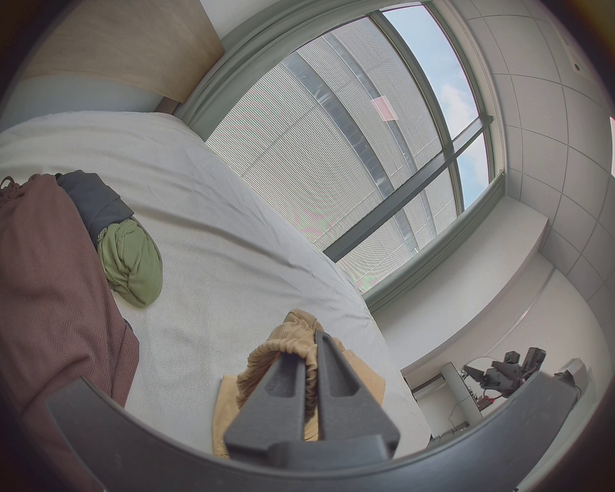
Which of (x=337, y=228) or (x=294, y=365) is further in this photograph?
(x=337, y=228)

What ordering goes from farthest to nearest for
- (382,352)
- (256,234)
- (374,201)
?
1. (374,201)
2. (382,352)
3. (256,234)

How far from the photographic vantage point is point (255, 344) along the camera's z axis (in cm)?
28.8

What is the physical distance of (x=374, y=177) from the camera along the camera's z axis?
1280 millimetres

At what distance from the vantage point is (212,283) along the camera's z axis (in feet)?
0.999

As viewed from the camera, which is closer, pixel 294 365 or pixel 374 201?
pixel 294 365

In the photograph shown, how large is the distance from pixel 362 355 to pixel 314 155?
4.015 ft

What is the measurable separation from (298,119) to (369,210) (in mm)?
956

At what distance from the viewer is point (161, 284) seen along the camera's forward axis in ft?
0.660

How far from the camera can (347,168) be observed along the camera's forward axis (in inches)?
46.98

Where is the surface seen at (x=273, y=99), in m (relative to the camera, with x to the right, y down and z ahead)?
(-0.210, -0.931, 0.831)

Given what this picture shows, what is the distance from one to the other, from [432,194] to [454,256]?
913 millimetres

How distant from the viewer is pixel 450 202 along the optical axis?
149.7cm

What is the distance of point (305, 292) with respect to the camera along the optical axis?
62.0 cm

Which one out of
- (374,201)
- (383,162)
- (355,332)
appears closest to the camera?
(355,332)

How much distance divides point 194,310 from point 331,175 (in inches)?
48.02

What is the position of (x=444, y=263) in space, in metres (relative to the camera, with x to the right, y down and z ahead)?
(1.713, 0.219, 1.700)

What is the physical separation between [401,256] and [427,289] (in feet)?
1.874

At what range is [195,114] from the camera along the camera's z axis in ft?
2.236

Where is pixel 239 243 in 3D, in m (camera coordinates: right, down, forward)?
(-0.200, -0.007, 0.472)

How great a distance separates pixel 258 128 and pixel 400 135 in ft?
3.702

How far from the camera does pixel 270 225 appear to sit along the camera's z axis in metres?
0.800

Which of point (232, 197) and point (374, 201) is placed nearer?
point (232, 197)
